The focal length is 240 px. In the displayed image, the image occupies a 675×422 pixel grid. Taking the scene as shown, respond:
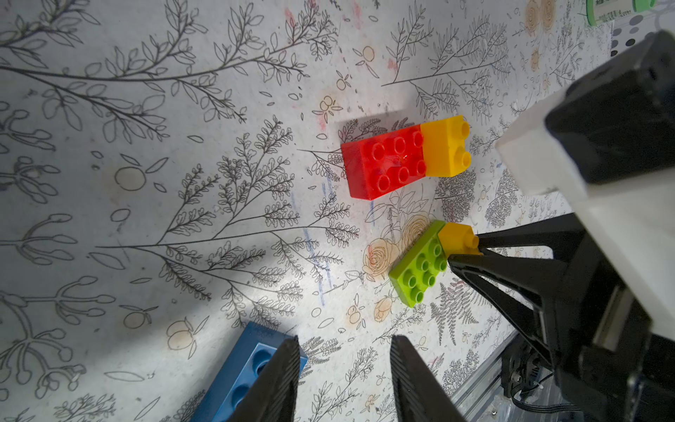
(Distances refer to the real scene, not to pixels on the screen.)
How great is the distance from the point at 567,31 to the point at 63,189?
47.8 cm

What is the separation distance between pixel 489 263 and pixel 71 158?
0.208m

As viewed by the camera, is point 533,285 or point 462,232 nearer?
point 533,285

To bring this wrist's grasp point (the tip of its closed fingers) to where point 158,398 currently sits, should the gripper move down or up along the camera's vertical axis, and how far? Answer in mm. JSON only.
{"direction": "down", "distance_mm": 28}

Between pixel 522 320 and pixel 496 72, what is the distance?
0.658ft

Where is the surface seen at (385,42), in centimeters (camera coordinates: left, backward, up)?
(-2.7, -14.9, 10.0)

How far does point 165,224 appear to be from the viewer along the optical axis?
0.100 meters

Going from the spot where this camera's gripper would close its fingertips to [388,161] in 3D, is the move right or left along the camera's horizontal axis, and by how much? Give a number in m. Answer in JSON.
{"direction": "right", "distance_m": 0.027}

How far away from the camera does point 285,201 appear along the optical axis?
5.01 inches

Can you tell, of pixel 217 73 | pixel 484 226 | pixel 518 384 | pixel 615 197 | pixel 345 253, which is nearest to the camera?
pixel 615 197

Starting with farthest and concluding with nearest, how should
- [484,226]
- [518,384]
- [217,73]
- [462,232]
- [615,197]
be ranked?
[518,384] → [484,226] → [462,232] → [217,73] → [615,197]

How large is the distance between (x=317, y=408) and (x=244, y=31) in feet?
0.673

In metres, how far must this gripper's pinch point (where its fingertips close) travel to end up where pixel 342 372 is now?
0.088

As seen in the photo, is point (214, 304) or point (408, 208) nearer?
point (214, 304)

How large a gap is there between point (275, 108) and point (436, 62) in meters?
0.131

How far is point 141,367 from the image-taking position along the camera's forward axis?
10.2 cm

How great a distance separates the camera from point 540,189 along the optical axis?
0.095m

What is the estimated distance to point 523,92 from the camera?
0.253 metres

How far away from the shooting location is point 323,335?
152 mm

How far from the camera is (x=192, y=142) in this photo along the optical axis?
0.101 meters

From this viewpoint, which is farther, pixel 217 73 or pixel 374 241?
pixel 374 241

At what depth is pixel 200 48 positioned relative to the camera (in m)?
0.099

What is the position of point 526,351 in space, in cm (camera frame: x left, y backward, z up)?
(-25.9, -33.2, -18.2)

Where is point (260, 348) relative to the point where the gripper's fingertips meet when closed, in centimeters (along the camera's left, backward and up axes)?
(3.8, -1.6, -0.9)

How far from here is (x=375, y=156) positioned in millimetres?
131

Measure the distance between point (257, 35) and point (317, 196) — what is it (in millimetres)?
78

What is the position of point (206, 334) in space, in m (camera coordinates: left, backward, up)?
(0.065, -0.115, -0.055)
